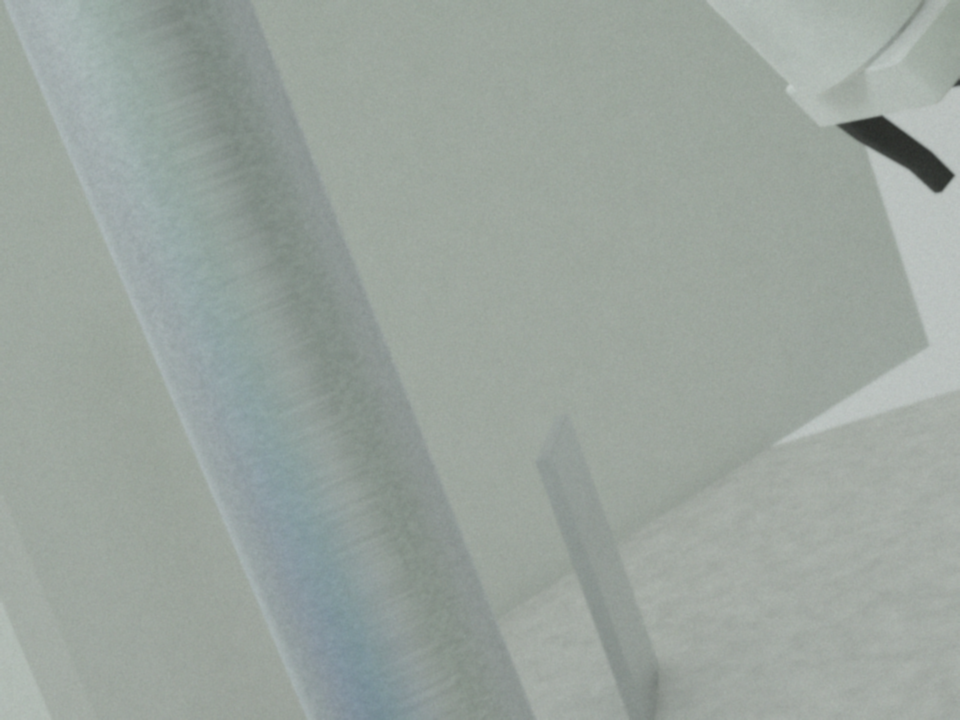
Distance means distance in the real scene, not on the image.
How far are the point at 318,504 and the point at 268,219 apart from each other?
5.4cm

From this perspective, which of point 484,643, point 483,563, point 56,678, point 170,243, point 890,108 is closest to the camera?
point 170,243

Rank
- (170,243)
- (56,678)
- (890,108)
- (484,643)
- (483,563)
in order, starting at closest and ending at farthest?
(170,243)
(484,643)
(890,108)
(56,678)
(483,563)

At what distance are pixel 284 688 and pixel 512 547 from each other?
780 mm

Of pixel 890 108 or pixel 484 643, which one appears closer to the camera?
pixel 484 643

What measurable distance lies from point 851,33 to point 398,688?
1.364 feet

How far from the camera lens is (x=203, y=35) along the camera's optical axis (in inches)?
10.29

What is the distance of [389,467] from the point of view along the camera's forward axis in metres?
0.276

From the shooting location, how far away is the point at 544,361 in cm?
412.4

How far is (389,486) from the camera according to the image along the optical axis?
0.276 meters

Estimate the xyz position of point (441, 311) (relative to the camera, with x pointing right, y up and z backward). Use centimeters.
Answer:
(-10.4, 13.1, -392.8)

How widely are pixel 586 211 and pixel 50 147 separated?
1.613m

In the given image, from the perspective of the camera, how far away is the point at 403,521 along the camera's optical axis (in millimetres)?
277

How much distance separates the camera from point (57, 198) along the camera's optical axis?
3.318 metres

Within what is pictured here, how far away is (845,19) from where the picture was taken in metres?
0.599

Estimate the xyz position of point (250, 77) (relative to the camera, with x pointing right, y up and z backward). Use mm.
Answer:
(-42, 52, -266)

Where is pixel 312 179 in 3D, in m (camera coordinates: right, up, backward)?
(-0.032, 0.034, -0.276)

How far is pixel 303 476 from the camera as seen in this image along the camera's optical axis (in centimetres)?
27.0

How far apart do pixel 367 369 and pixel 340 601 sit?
4.4cm

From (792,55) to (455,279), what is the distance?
335.7 cm

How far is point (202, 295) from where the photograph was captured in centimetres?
26.5

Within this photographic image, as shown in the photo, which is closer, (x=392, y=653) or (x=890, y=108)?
(x=392, y=653)
